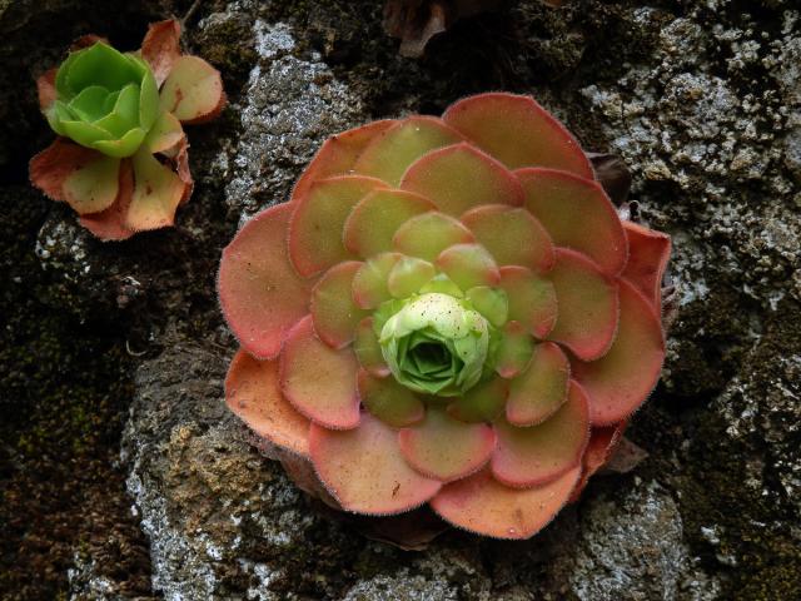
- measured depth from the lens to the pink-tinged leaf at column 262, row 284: 48 centimetres
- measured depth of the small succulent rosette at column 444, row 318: 45 centimetres
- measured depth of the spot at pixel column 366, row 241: 47 centimetres
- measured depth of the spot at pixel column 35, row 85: 53 centimetres
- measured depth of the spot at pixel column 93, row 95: 50 centimetres
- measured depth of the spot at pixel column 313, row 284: 48 centimetres
